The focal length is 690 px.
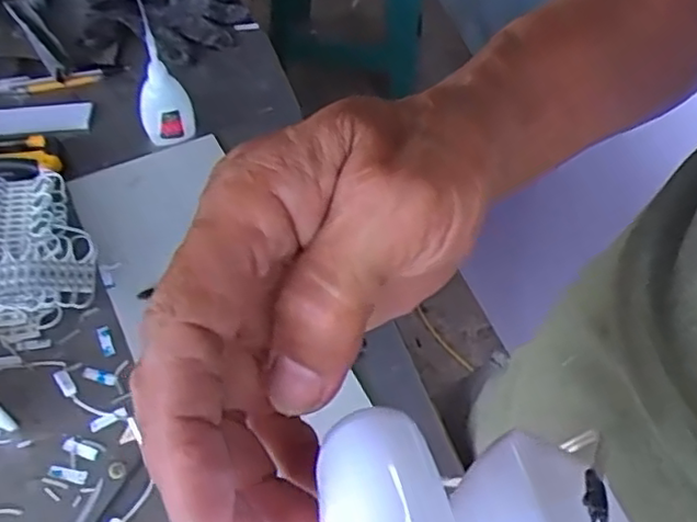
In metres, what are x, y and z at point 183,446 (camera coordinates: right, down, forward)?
(-0.034, 0.038, 0.142)

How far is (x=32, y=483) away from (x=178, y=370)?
0.38m

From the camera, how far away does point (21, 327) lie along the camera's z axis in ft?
1.69

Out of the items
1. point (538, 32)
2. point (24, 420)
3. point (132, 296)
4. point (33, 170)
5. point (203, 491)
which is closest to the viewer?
point (203, 491)

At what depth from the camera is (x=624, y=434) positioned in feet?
0.81

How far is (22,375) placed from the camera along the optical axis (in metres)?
0.49

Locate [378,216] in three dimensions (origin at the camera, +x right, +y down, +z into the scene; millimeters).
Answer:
(7, -11, 167)

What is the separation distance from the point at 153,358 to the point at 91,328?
40.8 centimetres

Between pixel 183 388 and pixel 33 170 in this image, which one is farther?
pixel 33 170

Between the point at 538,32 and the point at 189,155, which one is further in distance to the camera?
the point at 189,155

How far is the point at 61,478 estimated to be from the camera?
0.46 m

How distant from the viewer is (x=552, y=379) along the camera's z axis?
0.941 feet

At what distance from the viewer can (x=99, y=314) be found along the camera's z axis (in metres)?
0.54

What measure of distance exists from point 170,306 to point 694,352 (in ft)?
0.59

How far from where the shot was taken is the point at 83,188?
1.945ft

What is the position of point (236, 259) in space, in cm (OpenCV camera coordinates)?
(-2.6, 0.0, 16.2)

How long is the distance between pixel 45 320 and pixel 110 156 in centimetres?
17.0

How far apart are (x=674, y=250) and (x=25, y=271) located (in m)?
0.44

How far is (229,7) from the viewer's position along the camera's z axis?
749 millimetres

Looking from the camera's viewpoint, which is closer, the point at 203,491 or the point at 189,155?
the point at 203,491

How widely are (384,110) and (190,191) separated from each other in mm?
474

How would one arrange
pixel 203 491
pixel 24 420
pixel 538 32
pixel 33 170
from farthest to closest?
pixel 33 170
pixel 24 420
pixel 538 32
pixel 203 491

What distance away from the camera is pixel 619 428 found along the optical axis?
0.25 metres
